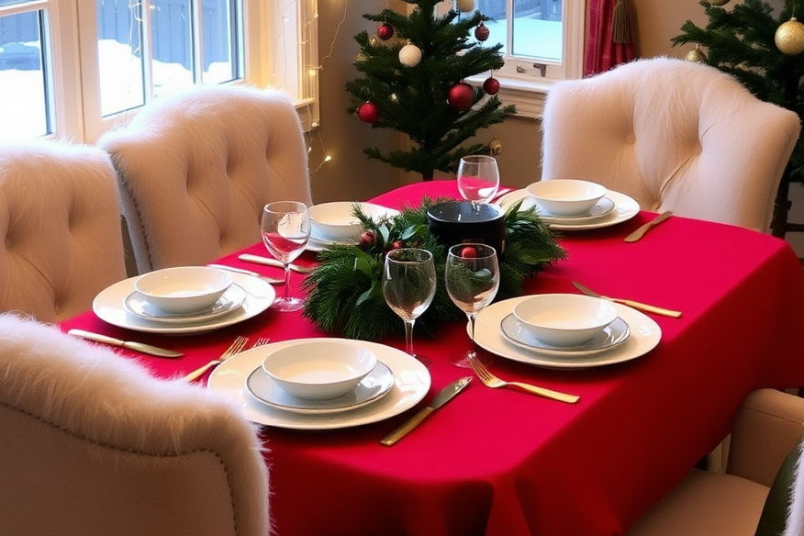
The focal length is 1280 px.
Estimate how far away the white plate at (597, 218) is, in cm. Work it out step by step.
Edge pixels: (502, 210), (639, 206)
Physical span across the view ≈ 27.5 cm
Apparent span = √((639 - 502)² + (210 - 206)²) = 137 px
Depth = focal length × physical span / apparent span = 1280 × 27.5 / 137 = 256.9 cm
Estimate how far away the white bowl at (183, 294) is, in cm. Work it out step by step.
Edge pixels: (134, 290), (232, 284)
Physical span across the view ≈ 16.3 cm
Apparent span = √((232 - 134)² + (290 - 284)²) = 98 px
Depth = focal length × physical span / apparent span = 1280 × 16.3 / 98 = 212.9 cm
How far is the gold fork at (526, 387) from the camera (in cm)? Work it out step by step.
Edge pixels: (466, 357), (576, 403)
Physical span across the view ≈ 17.4 cm
Apparent span = √((576 - 466)² + (403 - 357)²) = 119 px
Depth = focal length × physical span / apparent span = 1280 × 17.4 / 119 = 187.2 cm
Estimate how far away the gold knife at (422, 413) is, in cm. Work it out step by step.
Edge pixels: (382, 445), (470, 376)
Physical span across the view ≈ 15.5 cm
Apparent span = √((470 - 382)² + (445 - 376)²) = 112 px
Depth = focal length × physical span / apparent span = 1280 × 15.5 / 112 = 177.1 cm
